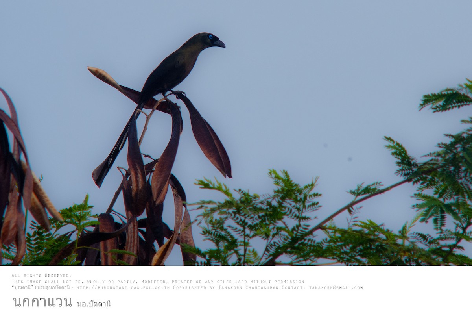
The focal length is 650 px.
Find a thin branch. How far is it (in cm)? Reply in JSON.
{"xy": [331, 217], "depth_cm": 90.0}
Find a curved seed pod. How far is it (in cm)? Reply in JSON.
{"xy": [166, 159], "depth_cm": 101.0}
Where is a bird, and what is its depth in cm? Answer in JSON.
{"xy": [161, 86], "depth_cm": 116.3}
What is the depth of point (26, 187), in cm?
86.8
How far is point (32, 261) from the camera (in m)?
0.985
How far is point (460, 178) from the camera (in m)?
0.915
